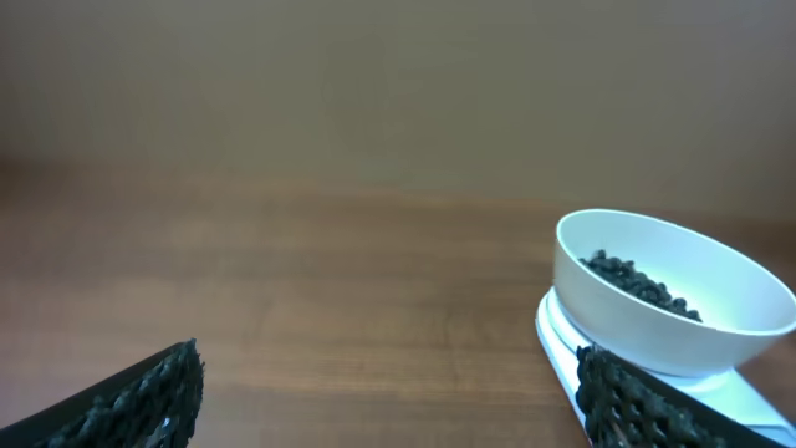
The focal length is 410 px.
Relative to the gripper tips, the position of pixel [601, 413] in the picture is lower.
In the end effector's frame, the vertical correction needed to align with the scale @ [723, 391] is 17.6 centimeters down.
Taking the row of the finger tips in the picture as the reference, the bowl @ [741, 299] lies above it.
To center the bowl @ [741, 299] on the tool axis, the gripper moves 28.1 centimeters right and 12.6 centimeters down.
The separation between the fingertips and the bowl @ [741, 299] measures 36.6 centimeters.
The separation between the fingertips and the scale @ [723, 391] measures 33.8 centimeters.
